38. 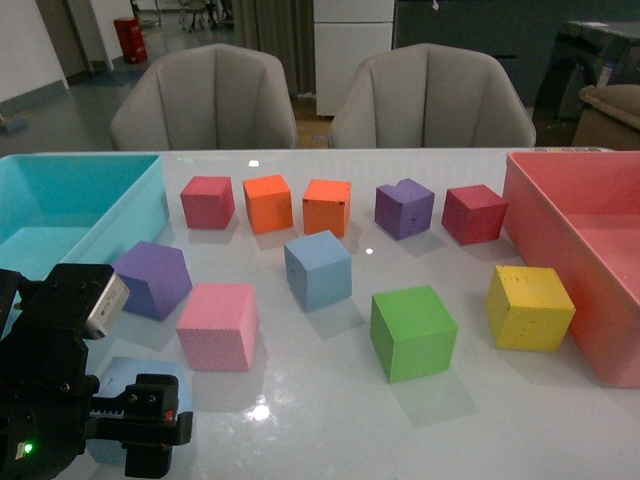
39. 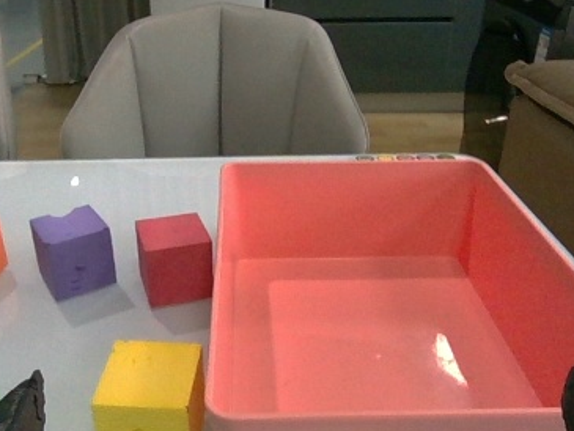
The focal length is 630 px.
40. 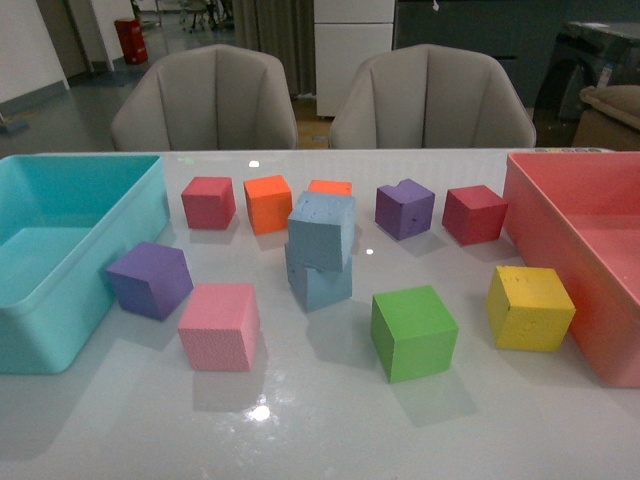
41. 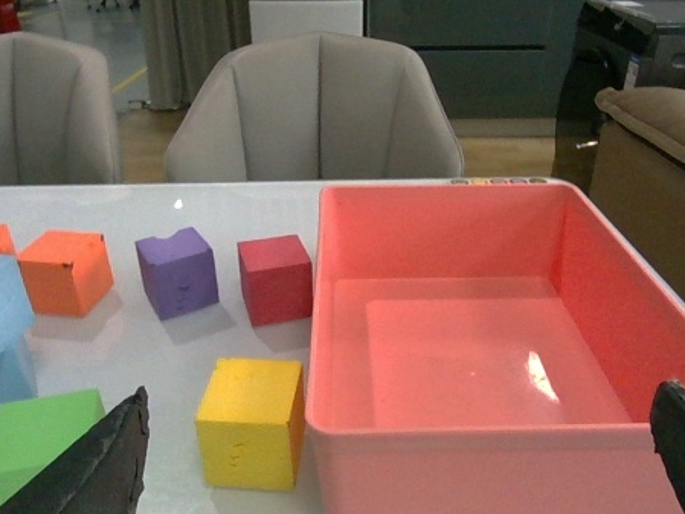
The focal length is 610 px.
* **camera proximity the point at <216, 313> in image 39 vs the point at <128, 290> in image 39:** the point at <216, 313> in image 39
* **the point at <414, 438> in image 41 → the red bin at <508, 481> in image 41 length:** 0.065m
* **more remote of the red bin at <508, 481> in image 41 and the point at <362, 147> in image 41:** the point at <362, 147> in image 41
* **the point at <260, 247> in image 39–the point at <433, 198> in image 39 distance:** 0.173m
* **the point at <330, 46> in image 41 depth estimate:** 1.065m
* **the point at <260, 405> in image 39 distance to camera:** 0.452m
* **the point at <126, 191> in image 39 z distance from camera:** 0.777m
